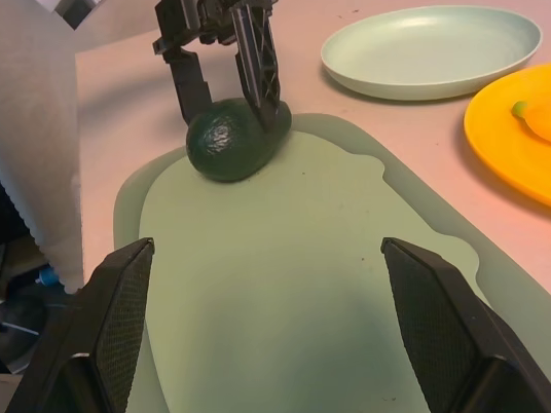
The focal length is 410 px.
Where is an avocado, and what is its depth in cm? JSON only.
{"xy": [229, 146], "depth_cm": 30.8}
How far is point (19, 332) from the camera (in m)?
1.132
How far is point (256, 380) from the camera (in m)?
0.205
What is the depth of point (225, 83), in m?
0.474
